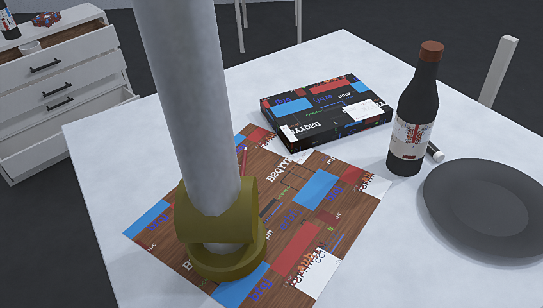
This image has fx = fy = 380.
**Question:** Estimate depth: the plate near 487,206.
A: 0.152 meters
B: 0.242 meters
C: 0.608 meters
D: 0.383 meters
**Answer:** C

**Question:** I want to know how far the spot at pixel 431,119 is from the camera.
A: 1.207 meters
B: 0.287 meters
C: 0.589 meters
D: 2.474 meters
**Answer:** C

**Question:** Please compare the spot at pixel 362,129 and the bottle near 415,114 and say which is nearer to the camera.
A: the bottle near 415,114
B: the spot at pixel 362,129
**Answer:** A

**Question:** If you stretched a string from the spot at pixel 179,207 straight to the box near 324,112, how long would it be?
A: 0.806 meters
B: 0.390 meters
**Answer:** B

